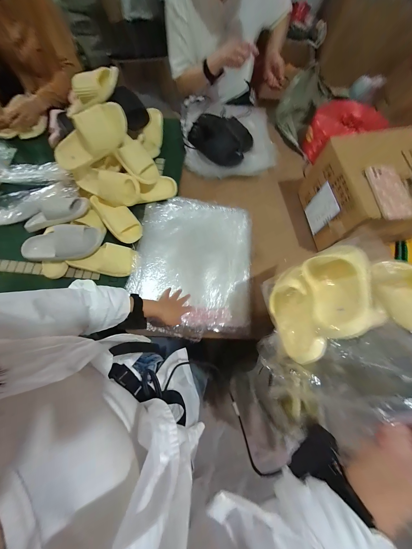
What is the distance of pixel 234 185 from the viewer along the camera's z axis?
0.84 m

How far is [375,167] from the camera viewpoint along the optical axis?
1.717 ft

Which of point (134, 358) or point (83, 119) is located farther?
point (83, 119)

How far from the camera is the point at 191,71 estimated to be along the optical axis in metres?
0.77

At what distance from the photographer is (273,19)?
795 mm

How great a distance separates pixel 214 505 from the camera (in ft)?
0.87

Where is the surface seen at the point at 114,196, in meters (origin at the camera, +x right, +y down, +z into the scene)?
(-0.326, -0.279, 0.696)

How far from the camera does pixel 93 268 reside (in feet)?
2.10

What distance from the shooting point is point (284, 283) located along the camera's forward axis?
1.443 ft

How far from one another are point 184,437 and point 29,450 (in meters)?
0.15

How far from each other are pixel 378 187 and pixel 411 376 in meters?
0.48

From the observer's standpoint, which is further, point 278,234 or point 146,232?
point 278,234

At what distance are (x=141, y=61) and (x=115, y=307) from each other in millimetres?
1723

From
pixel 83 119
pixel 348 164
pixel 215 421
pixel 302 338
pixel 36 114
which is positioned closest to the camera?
pixel 302 338

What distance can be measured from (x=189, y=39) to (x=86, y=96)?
41.2 cm

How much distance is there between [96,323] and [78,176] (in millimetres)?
594

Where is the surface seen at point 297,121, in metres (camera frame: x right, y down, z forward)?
(0.444, -0.740, 0.948)

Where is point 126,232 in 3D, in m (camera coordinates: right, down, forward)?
(-0.277, -0.148, 0.684)

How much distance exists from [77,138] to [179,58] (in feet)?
1.82

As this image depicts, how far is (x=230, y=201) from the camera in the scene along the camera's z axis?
896 mm

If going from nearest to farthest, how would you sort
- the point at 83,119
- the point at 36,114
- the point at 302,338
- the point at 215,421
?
the point at 302,338, the point at 83,119, the point at 36,114, the point at 215,421

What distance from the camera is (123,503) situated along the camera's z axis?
0.17 metres

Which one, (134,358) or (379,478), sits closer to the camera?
(379,478)
